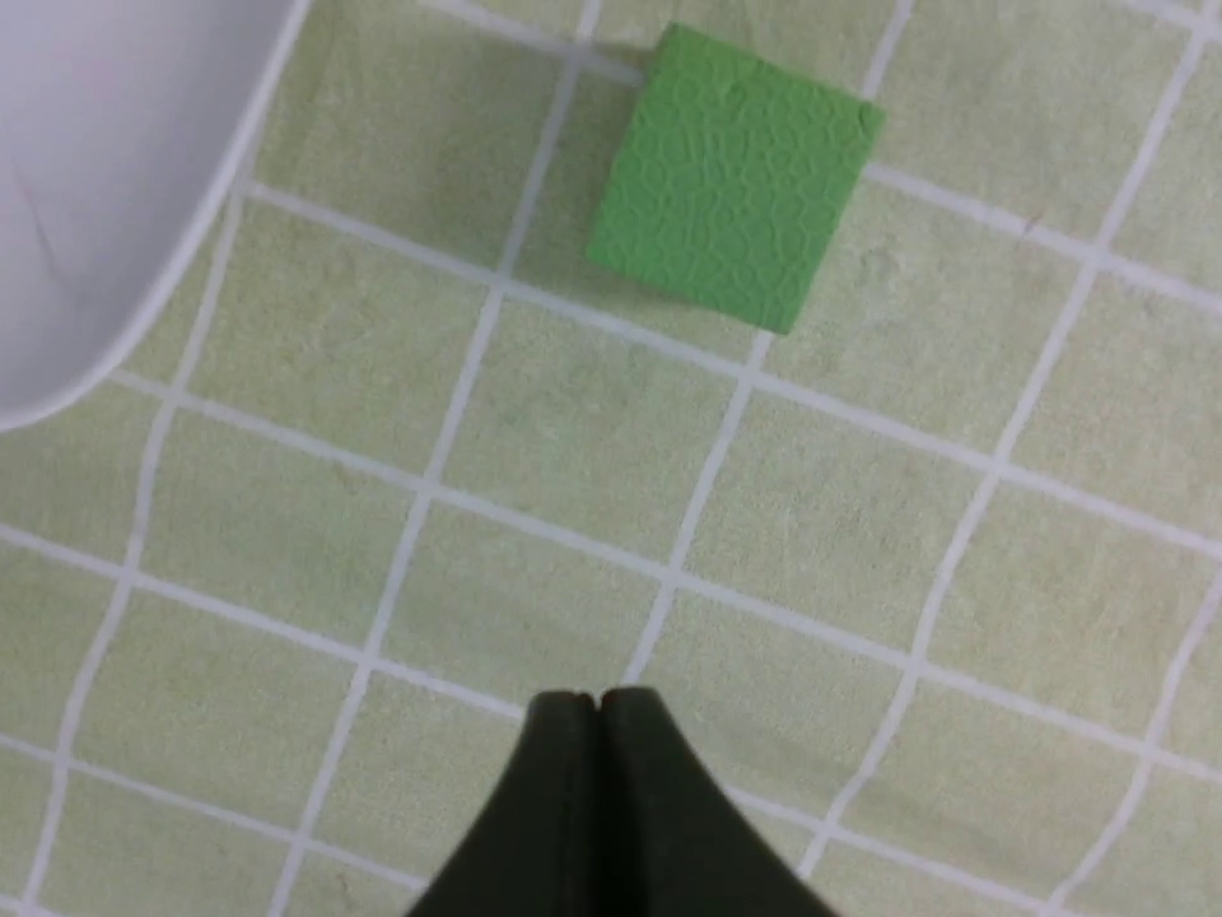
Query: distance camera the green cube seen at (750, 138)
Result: about 0.166 metres
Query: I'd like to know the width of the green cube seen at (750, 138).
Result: about 0.033 metres
